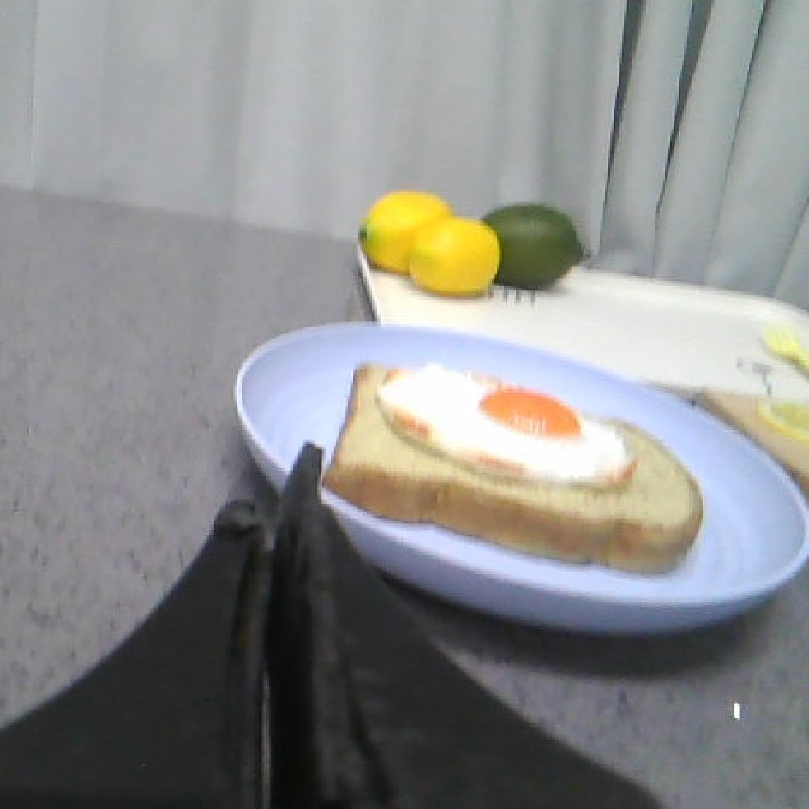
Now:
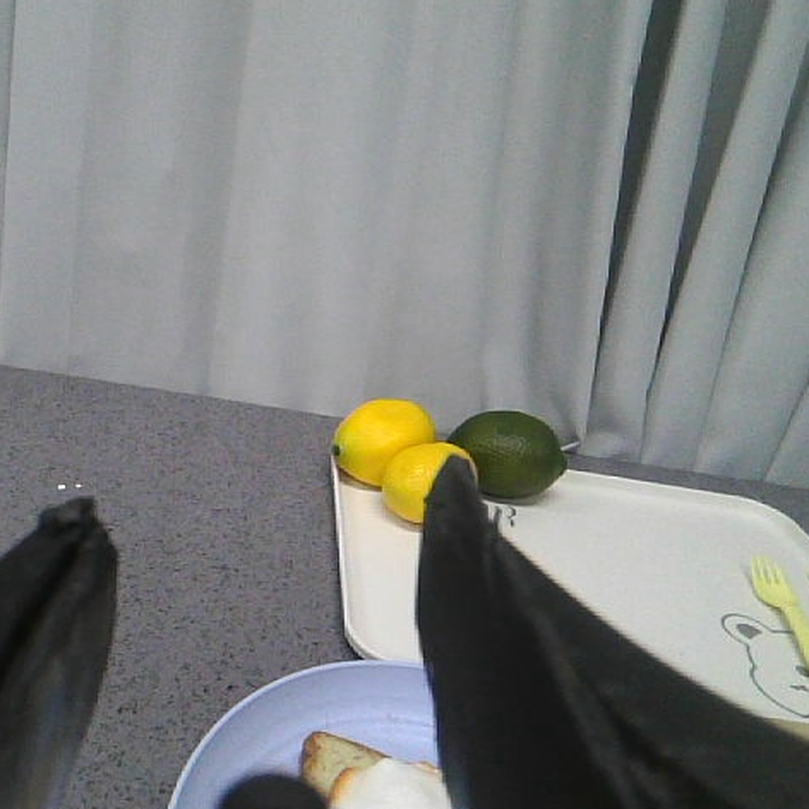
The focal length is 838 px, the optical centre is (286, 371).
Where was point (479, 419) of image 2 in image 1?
[497, 211]
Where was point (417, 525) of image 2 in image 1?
[447, 295]
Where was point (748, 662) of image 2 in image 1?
[764, 386]
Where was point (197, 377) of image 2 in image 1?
[223, 203]
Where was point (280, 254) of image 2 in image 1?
[302, 70]
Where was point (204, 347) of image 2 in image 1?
[229, 170]
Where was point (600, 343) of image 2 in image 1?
[613, 155]
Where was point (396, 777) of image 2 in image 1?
[441, 372]
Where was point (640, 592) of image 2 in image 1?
[657, 344]
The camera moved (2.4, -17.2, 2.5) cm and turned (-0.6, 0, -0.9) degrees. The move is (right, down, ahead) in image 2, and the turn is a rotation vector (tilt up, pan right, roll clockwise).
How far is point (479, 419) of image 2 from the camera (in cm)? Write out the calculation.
Match in image 1: (497, 211)
Lens distortion: small
With the camera's turn undone = (497, 211) rotated by (0.6, 0, 0.9) degrees = (500, 205)
Disparity in y = 205 - 419 = -214 px
Pixels from centre = 205 - 371 = -166 px
Depth = (focal length * move down - pixels from centre * move ahead) / disparity = (838 * (-17.2) - (-166) * 2.5) / (-214) = (-14413.6 - (-415)) / (-214) = -13998.6 / (-214) = 65.4 cm
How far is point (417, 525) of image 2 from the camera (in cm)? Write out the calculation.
Match in image 1: (447, 295)
Lens distortion: small
With the camera's turn undone = (447, 295) rotated by (0.6, 0, 0.9) degrees = (448, 289)
Disparity in y = 289 - 525 = -236 px
Pixels from centre = 289 - 371 = -82 px
Depth = (focal length * move down - pixels from centre * move ahead) / disparity = (838 * (-17.2) - (-82) * 2.5) / (-236) = (-14413.6 - (-205)) / (-236) = -14208.6 / (-236) = 60.2 cm
